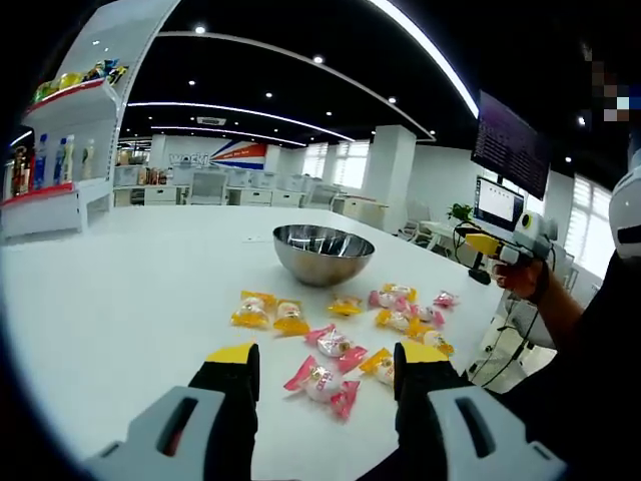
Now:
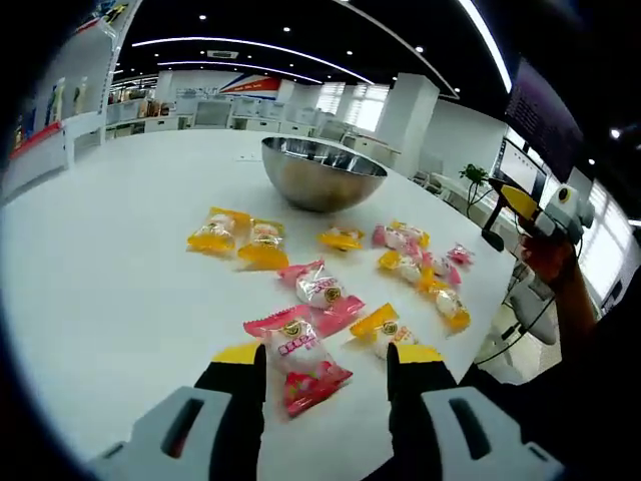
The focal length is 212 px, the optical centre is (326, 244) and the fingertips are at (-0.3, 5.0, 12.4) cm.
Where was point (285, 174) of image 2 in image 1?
[298, 264]
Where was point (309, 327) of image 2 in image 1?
[330, 368]
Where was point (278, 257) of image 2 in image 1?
[302, 325]
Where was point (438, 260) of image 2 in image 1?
[423, 309]
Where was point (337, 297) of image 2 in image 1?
[347, 348]
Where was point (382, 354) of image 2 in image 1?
[383, 378]
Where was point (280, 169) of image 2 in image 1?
[293, 259]
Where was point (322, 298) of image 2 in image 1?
[337, 350]
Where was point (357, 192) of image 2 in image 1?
[352, 270]
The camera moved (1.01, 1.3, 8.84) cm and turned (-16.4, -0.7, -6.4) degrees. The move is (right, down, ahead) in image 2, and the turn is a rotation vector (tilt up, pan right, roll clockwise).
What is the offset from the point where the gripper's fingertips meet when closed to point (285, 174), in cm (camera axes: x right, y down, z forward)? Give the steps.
Match in image 1: (298, 264)
Lens distortion: too large to triangulate
Depth ≈ 24.7 cm
Right of the camera ≈ -5.0 cm
Down from the camera ≈ -8.5 cm
Offset = (right, down, depth) − fingertips = (-5.0, -8.5, 24.7) − (-0.3, 5.0, 12.4) = (-4.7, -13.5, 12.3) cm
Between the fingers? no
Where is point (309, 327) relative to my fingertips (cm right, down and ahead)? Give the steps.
Match in image 1: (330, 368)
Lens distortion: too large to triangulate
Depth ≈ 13.7 cm
Right of the camera ≈ -1.2 cm
Down from the camera ≈ 5.7 cm
Offset = (right, down, depth) − fingertips = (-1.2, 5.7, 13.7) − (-0.3, 5.0, 12.4) = (-0.9, 0.7, 1.3) cm
Between the fingers? maybe
